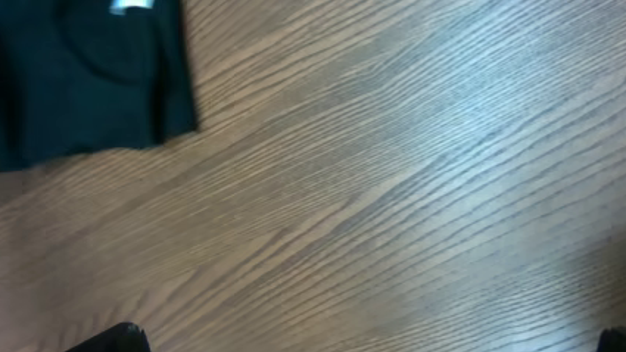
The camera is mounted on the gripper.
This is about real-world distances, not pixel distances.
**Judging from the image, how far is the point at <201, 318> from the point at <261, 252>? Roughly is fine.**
I'd say 0.10 m.

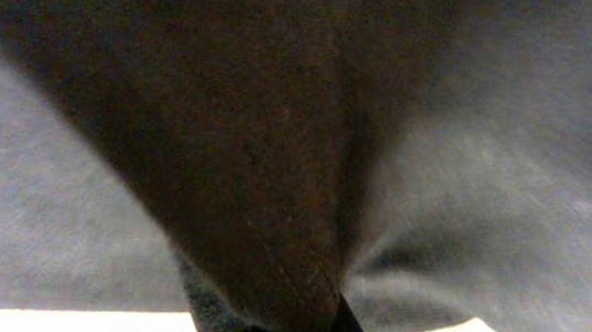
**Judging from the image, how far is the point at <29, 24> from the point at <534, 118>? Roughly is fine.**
I'd say 0.11 m.

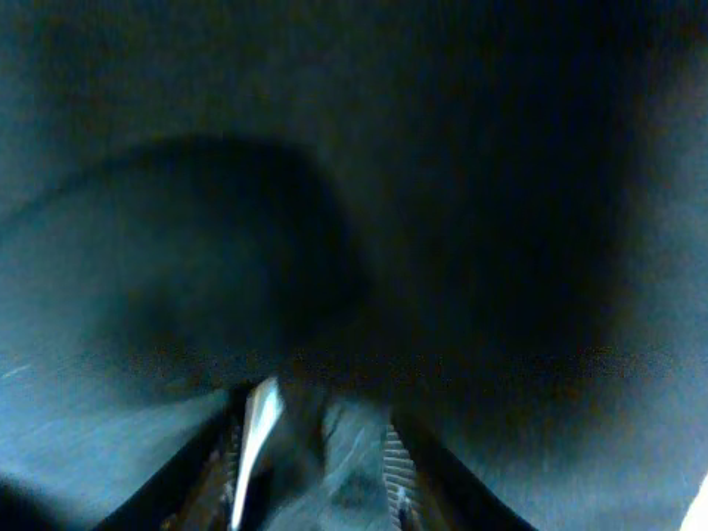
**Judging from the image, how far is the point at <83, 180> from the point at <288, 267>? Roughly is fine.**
I'd say 0.05 m.

